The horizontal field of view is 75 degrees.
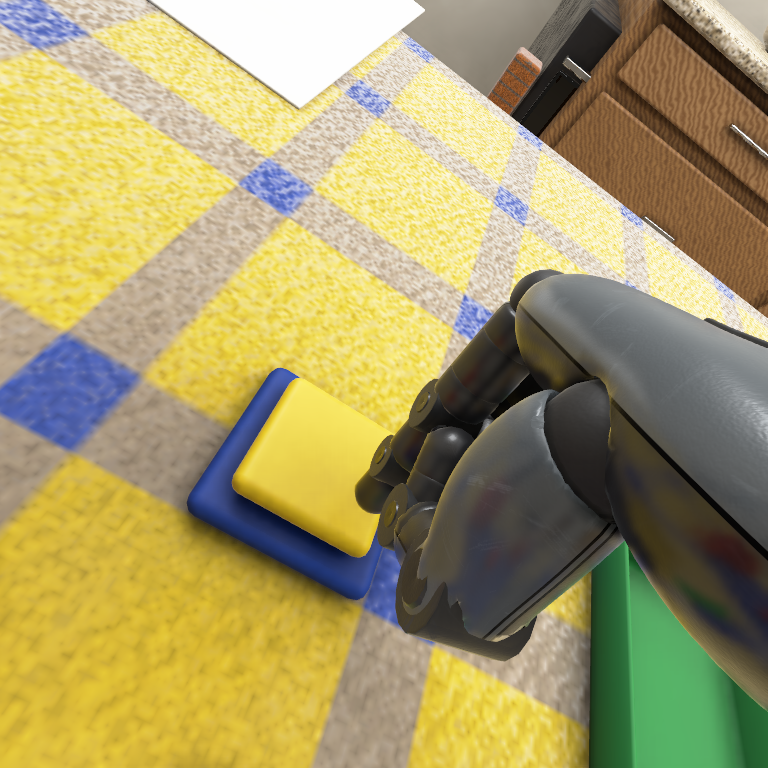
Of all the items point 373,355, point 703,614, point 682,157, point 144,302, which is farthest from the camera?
point 682,157

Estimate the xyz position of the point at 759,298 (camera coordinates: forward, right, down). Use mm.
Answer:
(1539, 1149, -262)

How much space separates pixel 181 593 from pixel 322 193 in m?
0.260

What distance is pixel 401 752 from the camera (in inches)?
7.25

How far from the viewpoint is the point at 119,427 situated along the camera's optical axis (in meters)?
0.196

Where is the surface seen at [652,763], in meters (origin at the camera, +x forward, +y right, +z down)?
(0.228, 0.122, 0.172)

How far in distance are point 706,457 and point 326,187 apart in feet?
1.073

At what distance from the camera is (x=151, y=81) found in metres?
0.313

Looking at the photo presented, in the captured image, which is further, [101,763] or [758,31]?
[758,31]

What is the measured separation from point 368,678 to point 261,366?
141 mm

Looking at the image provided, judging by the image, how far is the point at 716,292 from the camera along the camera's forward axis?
2.064 ft

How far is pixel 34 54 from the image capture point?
0.908 feet

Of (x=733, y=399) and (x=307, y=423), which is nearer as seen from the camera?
(x=733, y=399)

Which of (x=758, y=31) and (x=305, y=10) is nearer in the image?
(x=305, y=10)

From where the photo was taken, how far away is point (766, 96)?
120.7 cm

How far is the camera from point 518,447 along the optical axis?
86 mm

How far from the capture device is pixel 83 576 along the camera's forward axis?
0.165m

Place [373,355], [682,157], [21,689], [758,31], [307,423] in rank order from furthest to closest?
1. [758,31]
2. [682,157]
3. [373,355]
4. [307,423]
5. [21,689]

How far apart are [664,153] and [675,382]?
5.126 ft

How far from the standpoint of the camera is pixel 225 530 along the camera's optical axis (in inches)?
7.40

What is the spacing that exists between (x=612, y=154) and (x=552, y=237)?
1.110 m

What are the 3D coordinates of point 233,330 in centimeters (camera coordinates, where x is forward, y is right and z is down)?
(24.5, -7.3, -2.6)

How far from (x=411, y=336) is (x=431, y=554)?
0.702ft
